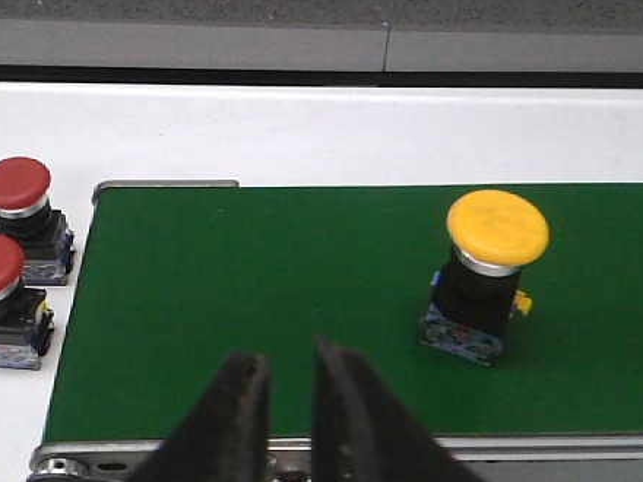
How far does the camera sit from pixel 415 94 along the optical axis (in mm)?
569

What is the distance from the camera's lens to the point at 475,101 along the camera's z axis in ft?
1.85

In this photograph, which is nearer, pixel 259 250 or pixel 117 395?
pixel 117 395

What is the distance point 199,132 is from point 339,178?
0.11 meters

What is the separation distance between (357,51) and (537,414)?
33.8 centimetres

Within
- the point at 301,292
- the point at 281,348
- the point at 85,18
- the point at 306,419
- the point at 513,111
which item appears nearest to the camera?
the point at 306,419

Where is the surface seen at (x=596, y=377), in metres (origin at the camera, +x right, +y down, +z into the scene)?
(0.120, 0.059, 0.321)

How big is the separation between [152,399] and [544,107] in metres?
0.40

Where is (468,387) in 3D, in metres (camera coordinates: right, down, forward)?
(0.063, 0.063, 0.314)

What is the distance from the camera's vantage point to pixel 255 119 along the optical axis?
0.54 m

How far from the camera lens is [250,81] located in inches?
22.55

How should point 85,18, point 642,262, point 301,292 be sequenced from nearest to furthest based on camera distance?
1. point 301,292
2. point 642,262
3. point 85,18

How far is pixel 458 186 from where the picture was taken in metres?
0.40

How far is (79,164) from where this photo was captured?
1.627 ft

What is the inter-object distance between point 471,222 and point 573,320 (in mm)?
93

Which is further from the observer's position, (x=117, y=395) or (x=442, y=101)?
(x=442, y=101)

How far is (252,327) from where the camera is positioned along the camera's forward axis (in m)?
0.33

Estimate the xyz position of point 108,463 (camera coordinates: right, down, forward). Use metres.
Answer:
(-0.087, 0.091, 0.290)

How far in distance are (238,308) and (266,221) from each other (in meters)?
0.06

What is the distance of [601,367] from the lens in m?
0.33

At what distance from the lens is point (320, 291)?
0.35 m

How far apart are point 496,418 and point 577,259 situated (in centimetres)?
10.6
